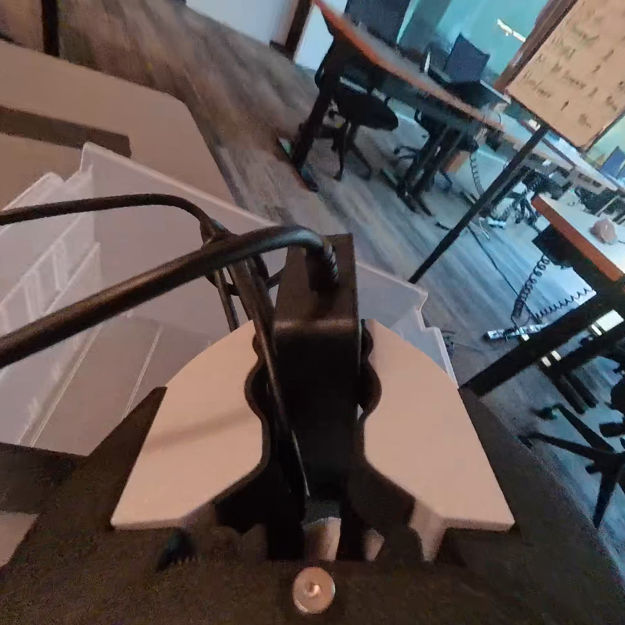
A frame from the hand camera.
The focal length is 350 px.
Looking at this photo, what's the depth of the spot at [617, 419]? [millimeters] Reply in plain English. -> The z-distance from the camera to the spot at [617, 419] is 2009 mm.
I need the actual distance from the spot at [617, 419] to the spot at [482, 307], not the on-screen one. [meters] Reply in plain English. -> Measured in 3D, the distance from the spot at [617, 419] to the spot at [482, 307] is 0.999 m.
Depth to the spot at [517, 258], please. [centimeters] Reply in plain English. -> In this image, the depth of the spot at [517, 258] is roughly 332.6 cm.
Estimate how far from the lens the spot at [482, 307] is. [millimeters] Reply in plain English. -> The spot at [482, 307] has a depth from the camera of 2322 mm.
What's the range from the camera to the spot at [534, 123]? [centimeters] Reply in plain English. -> In this image, the depth of the spot at [534, 123] is roughly 424.3 cm.
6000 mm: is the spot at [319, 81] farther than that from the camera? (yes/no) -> No
